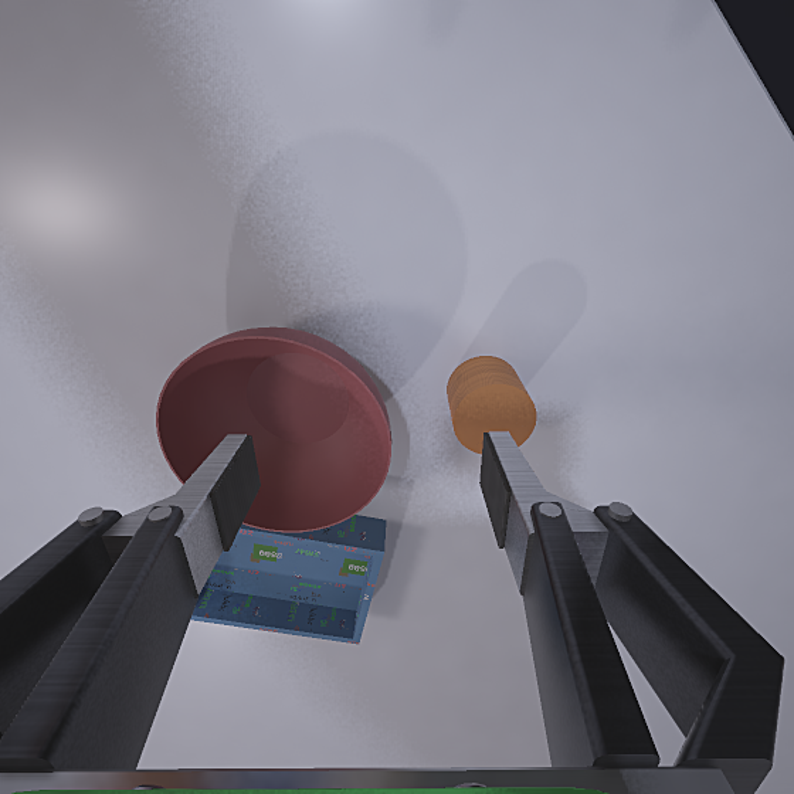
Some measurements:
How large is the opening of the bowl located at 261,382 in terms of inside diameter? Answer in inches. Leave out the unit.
4
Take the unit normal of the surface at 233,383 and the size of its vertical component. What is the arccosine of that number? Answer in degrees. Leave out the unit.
40
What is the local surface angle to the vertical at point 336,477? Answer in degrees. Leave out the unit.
33
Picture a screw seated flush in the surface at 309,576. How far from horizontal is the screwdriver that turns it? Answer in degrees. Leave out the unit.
90
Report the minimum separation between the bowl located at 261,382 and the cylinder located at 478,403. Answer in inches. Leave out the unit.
1
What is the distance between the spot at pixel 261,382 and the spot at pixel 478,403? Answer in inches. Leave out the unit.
4
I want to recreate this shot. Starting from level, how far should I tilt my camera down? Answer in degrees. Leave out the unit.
62
